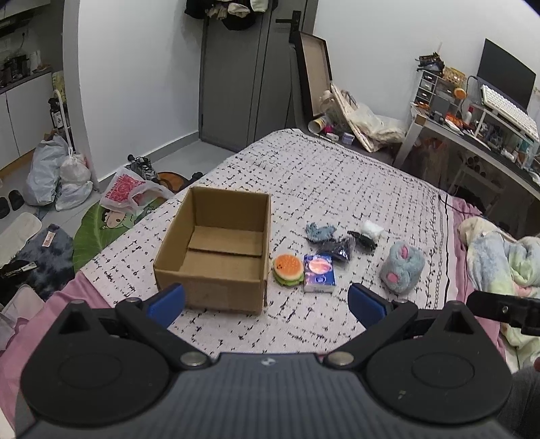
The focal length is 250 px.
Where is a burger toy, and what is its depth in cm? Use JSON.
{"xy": [288, 270], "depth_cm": 41.6}
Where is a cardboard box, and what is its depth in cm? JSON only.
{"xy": [216, 250], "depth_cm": 46.3}
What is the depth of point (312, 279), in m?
0.406
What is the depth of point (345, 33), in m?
0.979
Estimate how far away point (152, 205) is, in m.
1.176
